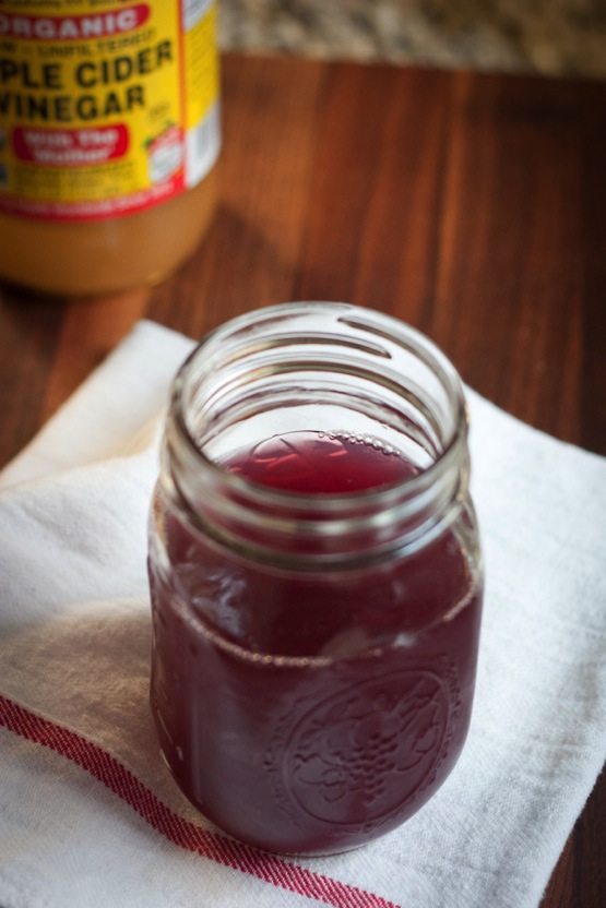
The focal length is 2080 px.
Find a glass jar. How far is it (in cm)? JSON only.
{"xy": [316, 577], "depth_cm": 47.9}
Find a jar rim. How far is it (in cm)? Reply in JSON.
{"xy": [347, 497], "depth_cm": 46.3}
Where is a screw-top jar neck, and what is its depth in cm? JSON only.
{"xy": [318, 398], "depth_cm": 55.4}
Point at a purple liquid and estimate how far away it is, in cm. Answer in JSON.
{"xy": [311, 668], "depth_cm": 48.3}
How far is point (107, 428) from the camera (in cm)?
64.5
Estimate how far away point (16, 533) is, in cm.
57.3
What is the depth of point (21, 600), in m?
0.570
